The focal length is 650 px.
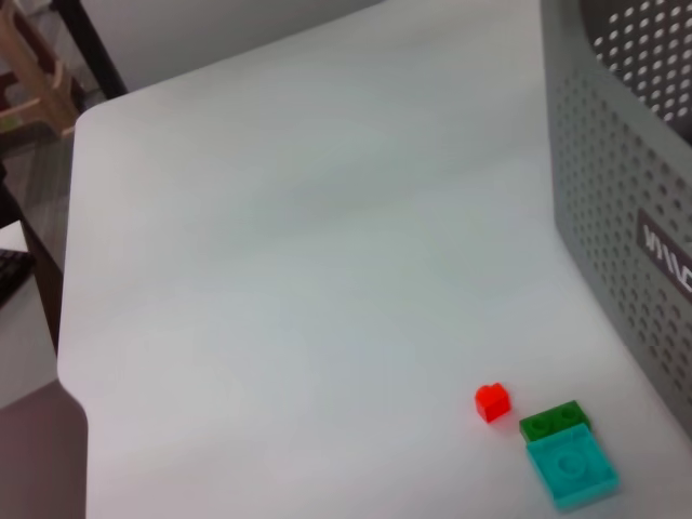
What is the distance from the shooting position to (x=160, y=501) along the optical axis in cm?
37.1

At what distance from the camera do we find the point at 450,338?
1.308 ft

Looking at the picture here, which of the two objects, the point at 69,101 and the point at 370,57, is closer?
the point at 370,57

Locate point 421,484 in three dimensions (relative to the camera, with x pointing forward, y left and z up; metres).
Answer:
(0.339, -0.035, -0.114)

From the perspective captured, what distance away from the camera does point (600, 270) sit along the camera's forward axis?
1.166ft

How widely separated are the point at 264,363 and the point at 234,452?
0.203 feet

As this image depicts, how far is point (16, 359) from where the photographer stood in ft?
2.636

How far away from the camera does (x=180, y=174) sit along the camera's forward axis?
0.609 meters

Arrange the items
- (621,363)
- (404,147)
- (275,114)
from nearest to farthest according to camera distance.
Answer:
(621,363) → (404,147) → (275,114)

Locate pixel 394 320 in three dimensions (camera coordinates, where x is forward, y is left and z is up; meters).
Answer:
(0.420, -0.027, -0.037)

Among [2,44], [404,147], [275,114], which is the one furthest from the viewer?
[2,44]

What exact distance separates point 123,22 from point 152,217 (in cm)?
40.5

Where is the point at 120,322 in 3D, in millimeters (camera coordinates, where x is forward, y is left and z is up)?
(487, 171, -44)

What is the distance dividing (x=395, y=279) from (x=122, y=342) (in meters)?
0.200

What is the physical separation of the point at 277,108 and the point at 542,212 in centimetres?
30.7

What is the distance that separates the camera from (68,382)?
18.07 inches

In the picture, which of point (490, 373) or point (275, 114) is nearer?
point (490, 373)

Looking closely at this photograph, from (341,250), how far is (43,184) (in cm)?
225.8

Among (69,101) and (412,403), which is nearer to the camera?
(412,403)

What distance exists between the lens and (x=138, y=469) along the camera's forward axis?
390 millimetres

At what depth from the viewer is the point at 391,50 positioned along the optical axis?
0.677 meters

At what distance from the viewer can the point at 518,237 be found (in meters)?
0.444

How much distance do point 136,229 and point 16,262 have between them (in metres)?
0.466
